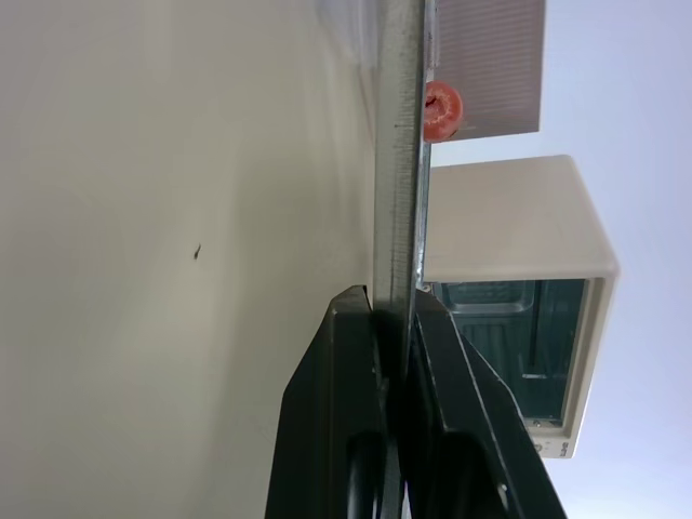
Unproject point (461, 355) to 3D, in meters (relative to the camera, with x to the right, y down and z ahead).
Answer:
(0.018, 0.015, 0.066)

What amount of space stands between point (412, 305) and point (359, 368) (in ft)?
0.046

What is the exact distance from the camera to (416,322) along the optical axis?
0.236 feet

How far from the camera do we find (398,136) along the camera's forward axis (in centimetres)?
6.4

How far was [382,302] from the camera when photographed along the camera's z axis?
7.2cm

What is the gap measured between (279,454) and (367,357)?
0.060ft

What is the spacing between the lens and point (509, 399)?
6.3 centimetres

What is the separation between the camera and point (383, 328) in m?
0.071

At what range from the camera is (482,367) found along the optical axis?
0.216 feet

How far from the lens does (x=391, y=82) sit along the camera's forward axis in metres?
0.064

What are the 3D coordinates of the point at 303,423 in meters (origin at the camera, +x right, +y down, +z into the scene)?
(-0.006, 0.023, 0.061)

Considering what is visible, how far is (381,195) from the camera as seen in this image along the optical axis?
0.222ft

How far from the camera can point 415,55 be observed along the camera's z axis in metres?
0.062

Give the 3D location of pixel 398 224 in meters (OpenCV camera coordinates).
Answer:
(0.008, -0.006, 0.066)
